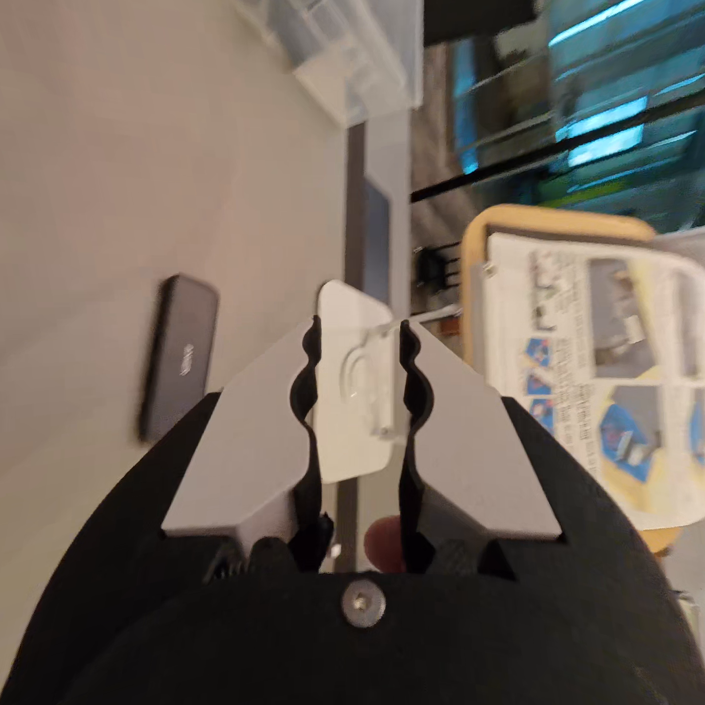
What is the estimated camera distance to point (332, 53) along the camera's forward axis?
36.5 cm

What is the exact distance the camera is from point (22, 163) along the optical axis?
0.662 feet

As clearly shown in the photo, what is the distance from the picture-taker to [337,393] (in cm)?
41.0

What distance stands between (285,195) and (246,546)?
36.3cm

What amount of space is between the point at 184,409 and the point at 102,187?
0.152 m

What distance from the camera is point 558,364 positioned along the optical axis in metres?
0.339

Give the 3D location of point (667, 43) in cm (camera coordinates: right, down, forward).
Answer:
(377.0, -368.1, 423.3)

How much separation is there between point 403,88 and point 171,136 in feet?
0.838

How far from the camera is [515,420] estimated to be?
0.085 metres

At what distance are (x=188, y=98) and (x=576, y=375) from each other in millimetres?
414

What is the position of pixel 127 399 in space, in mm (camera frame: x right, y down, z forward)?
(-145, 31, 235)

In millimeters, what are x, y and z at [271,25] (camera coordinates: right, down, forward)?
(-76, -310, 347)

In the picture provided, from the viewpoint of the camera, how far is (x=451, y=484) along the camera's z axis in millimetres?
70

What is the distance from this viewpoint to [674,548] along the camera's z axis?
3.225m

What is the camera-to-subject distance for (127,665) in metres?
0.044

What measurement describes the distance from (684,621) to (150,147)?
33.8cm

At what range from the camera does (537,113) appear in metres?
4.306

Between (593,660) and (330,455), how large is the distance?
36.2 centimetres
